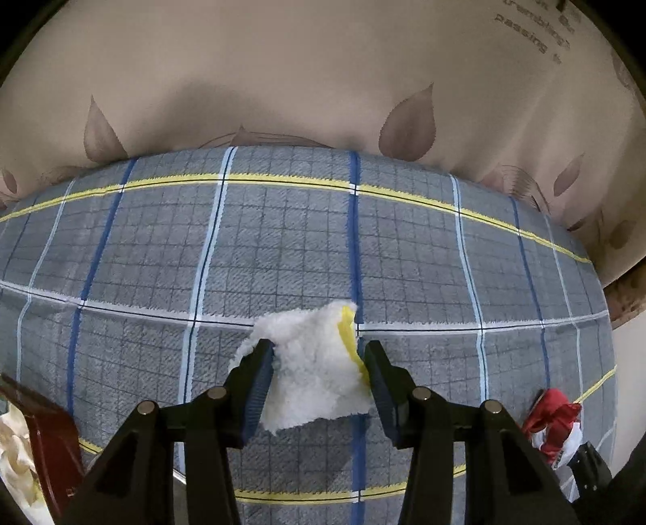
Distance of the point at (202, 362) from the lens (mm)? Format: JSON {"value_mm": 112}
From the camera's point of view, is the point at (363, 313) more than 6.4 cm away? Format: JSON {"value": true}
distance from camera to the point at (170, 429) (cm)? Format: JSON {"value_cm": 6.2}
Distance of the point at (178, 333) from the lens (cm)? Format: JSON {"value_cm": 11.7}
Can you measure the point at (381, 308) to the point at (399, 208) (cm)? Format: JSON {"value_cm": 7.8}
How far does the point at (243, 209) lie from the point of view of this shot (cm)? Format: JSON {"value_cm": 15.4}
